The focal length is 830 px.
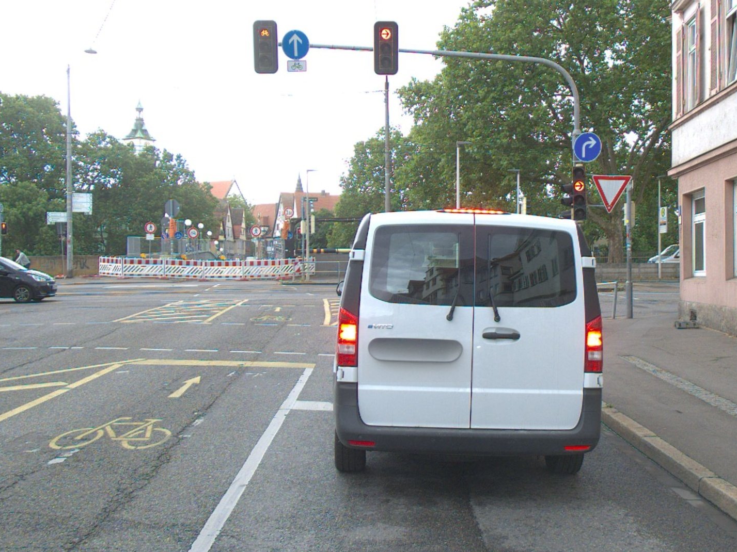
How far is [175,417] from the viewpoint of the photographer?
8.28 metres

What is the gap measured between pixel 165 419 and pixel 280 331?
8.35 metres

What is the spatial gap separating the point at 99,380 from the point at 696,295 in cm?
1271

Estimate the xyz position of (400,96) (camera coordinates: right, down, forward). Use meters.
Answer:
(1.72, -9.31, 45.33)

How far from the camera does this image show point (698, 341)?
47.6 ft

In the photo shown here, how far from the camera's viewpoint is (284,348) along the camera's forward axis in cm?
1387

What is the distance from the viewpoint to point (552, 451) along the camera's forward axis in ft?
17.6

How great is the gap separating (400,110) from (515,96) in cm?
640

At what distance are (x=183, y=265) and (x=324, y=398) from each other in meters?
38.3

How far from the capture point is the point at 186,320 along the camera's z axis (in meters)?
18.8

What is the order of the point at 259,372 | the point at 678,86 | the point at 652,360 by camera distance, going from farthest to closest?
the point at 678,86
the point at 652,360
the point at 259,372

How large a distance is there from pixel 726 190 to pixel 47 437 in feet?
43.4

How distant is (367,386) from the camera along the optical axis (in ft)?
17.8

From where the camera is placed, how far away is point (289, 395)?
9.61 metres

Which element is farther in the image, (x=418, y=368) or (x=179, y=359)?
(x=179, y=359)

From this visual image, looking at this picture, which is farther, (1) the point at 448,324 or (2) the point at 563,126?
(2) the point at 563,126

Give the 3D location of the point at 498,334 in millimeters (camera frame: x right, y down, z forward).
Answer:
(836, 359, 5346)

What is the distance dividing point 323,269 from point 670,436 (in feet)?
136

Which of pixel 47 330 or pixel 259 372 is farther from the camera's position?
pixel 47 330

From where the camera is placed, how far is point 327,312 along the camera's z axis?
21694mm

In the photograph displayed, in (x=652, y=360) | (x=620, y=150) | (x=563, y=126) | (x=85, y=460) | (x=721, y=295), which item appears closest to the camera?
(x=85, y=460)

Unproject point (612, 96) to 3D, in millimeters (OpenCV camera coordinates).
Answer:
(12560, -8840, 42148)

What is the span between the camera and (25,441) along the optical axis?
721 centimetres
